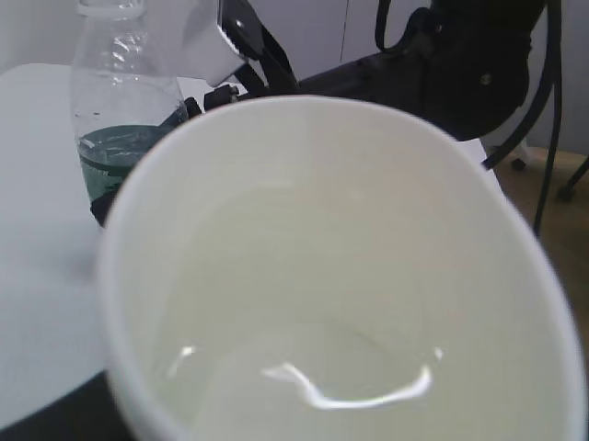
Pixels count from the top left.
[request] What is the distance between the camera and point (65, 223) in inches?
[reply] Point (65, 223) sits about 14 in away.
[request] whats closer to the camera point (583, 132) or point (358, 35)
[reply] point (358, 35)
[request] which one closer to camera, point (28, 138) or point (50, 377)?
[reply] Point (50, 377) is the nearer one.
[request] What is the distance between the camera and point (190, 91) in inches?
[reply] Somewhere near 23 in.
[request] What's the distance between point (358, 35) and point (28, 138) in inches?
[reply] It's about 47 in.
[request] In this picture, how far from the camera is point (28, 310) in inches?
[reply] The camera is 11 in from point (28, 310).
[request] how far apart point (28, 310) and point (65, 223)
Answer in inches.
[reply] I'd say 4 in.
